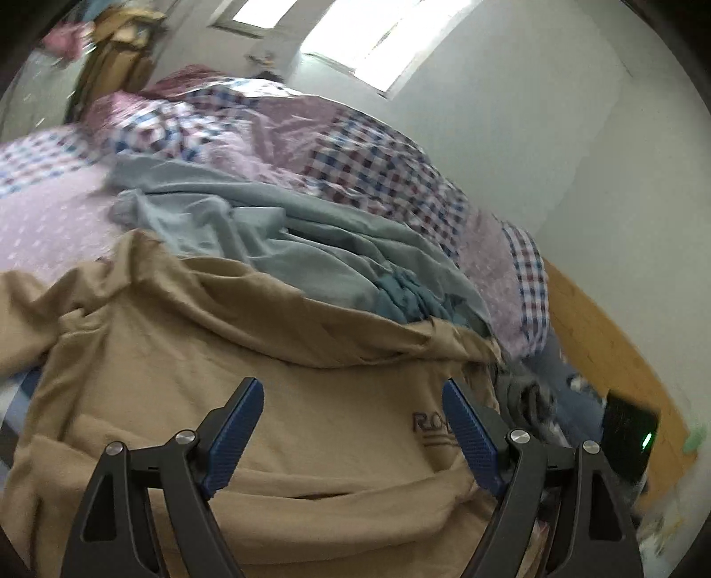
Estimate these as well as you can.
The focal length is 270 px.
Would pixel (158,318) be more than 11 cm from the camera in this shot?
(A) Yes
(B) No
(A)
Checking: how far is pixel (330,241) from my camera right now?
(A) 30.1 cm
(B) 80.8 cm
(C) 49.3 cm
(C)
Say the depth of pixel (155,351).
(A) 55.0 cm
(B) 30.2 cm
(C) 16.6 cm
(C)
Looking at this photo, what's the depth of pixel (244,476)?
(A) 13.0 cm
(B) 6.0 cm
(A)
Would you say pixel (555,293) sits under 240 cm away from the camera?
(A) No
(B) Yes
(B)
